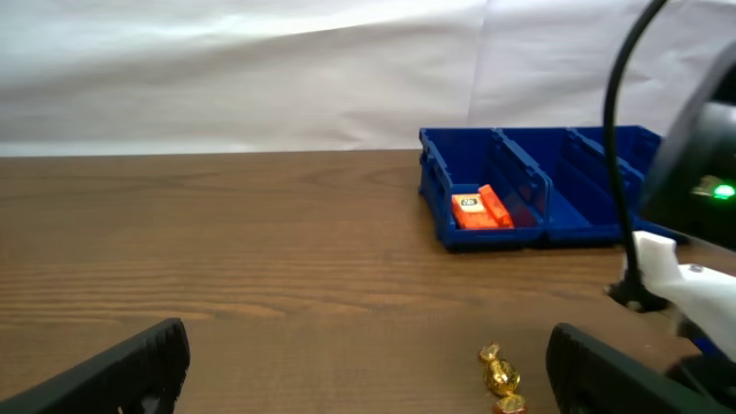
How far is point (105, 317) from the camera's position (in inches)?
12.46

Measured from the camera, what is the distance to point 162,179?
534mm

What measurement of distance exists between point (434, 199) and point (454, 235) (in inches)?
2.52

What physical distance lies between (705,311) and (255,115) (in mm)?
566

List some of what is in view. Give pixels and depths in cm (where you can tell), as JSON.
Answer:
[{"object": "cable", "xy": [610, 112]}, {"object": "gold candy", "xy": [500, 377], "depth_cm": 25.8}]

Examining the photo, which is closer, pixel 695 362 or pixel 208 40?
pixel 695 362

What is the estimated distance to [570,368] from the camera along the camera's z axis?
81mm

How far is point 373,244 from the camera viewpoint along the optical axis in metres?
0.407

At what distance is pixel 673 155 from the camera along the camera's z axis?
0.136m

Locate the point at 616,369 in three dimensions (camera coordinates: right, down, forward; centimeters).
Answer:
(4.8, 3.0, 6.9)

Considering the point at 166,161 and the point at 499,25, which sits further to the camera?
the point at 166,161

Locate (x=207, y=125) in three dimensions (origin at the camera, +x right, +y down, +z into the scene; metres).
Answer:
(-0.247, -0.133, 0.601)

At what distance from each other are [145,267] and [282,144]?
30.7cm

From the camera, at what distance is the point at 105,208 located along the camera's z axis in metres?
0.469

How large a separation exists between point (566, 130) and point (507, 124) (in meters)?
0.133

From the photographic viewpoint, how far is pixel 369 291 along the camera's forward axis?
34.5 centimetres

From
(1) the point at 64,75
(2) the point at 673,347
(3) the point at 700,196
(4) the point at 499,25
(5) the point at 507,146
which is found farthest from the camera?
(1) the point at 64,75

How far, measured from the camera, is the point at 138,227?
0.434 m
